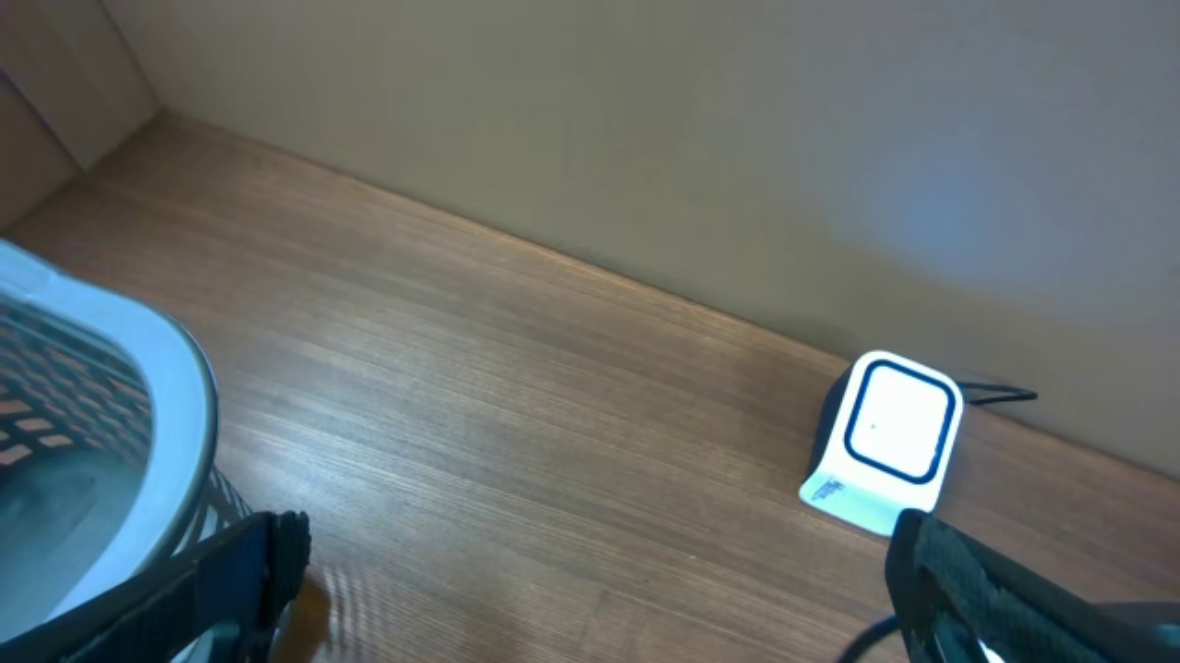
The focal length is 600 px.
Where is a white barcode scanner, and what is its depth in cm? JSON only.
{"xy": [891, 415], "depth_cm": 46.5}
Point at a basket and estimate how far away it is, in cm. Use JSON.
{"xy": [117, 494], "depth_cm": 42.9}
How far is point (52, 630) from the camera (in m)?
0.060
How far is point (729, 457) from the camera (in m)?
0.514
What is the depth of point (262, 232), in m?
0.591
